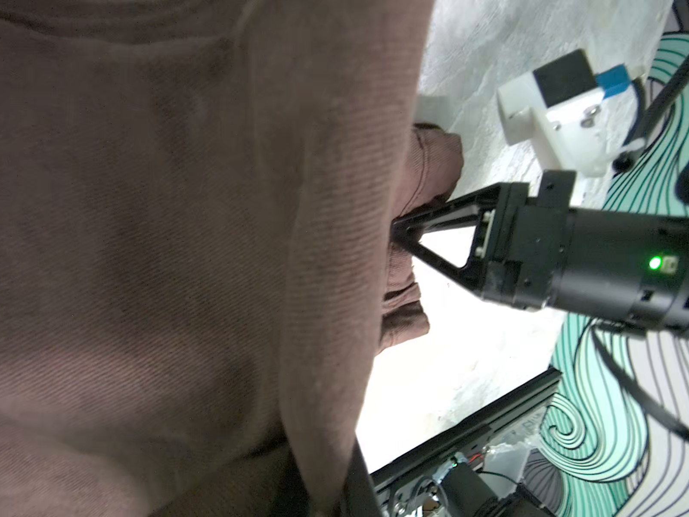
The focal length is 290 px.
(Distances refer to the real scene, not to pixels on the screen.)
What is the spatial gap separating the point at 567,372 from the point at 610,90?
556 mm

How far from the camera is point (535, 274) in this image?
14.8 centimetres

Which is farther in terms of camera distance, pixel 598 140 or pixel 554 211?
pixel 598 140

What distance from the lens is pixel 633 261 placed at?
14.8cm

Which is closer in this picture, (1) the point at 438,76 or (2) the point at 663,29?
(1) the point at 438,76

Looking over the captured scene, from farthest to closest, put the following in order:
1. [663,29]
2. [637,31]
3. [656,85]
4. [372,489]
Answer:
[656,85], [663,29], [637,31], [372,489]

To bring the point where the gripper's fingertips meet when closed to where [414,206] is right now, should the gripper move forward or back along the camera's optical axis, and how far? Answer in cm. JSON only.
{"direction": "forward", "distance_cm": 11.8}

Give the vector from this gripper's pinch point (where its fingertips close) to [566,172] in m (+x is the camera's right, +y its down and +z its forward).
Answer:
(0.116, -0.092, 0.059)

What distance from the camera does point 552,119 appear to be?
0.19 meters

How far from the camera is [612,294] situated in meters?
0.15

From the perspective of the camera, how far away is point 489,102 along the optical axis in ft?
0.86

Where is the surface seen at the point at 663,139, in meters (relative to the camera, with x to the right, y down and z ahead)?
(0.453, -0.159, 0.458)

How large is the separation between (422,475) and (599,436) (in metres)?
0.39

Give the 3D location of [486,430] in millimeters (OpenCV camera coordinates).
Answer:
(218, 249, 464)

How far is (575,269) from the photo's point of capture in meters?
0.16

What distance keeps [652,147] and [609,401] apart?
0.39m

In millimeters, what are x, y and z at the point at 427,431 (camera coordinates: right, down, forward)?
(107, 212, 386)

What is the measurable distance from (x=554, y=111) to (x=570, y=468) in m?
0.70

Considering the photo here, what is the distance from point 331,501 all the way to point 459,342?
32.8cm

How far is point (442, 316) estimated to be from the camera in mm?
324

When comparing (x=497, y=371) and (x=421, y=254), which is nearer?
(x=421, y=254)

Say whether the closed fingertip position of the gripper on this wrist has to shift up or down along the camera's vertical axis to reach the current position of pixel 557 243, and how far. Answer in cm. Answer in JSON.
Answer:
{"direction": "up", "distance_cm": 5.9}

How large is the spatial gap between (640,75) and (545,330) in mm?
331

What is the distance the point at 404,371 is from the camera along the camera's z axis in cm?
31.8

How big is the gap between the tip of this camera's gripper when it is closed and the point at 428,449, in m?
0.38

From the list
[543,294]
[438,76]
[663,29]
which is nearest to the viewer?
[543,294]

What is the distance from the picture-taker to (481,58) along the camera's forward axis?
24.4 cm
